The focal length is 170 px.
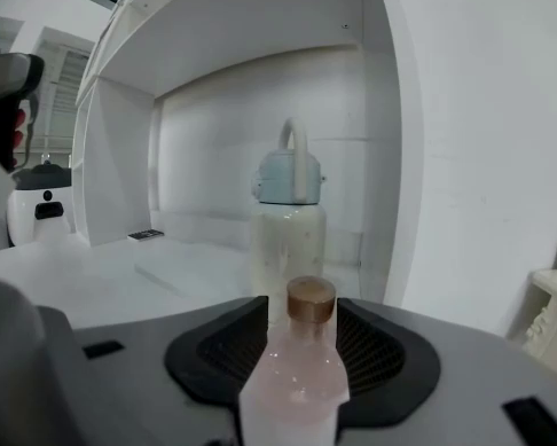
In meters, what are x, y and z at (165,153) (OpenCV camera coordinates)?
(-0.410, -0.244, 0.548)

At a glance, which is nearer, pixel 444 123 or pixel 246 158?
pixel 444 123

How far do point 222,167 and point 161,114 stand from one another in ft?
1.32

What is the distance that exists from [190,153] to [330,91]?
17.12 inches

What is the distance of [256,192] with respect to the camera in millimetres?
177

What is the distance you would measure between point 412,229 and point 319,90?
0.38m

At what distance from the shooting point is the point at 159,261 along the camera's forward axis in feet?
1.17

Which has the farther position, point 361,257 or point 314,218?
point 361,257

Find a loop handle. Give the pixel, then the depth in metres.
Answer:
(300, 166), 0.149 metres

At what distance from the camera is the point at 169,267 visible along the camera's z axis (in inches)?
13.11

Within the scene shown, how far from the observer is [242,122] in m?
0.41

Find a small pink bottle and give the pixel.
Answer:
(304, 370)

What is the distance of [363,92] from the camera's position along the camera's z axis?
288 mm

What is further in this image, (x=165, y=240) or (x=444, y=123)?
(x=165, y=240)

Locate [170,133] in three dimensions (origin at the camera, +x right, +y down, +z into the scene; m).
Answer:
(-0.389, -0.308, 0.527)

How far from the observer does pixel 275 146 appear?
1.275 feet

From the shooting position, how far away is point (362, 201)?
0.33 metres

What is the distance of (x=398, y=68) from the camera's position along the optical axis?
7.6 centimetres

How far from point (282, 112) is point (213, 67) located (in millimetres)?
264
